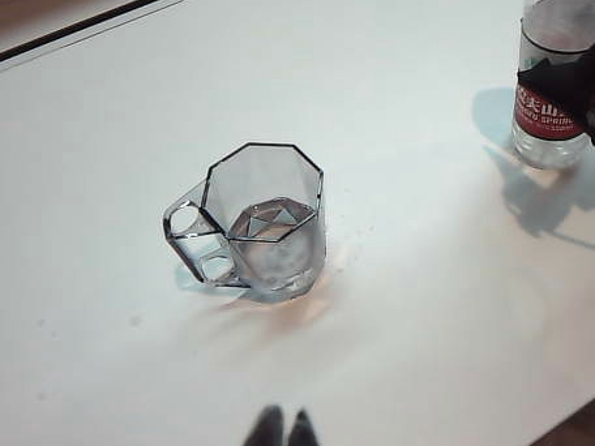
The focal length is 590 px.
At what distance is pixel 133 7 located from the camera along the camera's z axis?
2.172ft

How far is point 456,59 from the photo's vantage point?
57.1 centimetres

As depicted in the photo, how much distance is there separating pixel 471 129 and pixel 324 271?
0.631 feet

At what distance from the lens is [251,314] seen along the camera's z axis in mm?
455

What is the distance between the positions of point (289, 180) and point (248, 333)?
118 millimetres

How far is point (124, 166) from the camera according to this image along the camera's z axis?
545 mm

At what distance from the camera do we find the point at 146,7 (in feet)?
2.17

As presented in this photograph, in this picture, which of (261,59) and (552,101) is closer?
(552,101)

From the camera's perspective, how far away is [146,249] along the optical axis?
49.6 cm

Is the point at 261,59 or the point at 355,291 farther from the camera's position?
the point at 261,59

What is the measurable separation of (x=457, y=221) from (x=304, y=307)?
143mm

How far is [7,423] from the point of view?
43.5 centimetres

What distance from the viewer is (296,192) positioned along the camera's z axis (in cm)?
43.6

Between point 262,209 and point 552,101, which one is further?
point 262,209

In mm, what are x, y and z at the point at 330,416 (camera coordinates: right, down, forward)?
(23, 132, 409)

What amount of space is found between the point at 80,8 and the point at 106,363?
41.7cm

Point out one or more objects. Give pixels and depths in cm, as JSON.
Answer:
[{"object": "mug", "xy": [262, 227], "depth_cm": 47.6}]

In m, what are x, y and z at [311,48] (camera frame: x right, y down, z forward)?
(0.014, -0.178, 0.600)
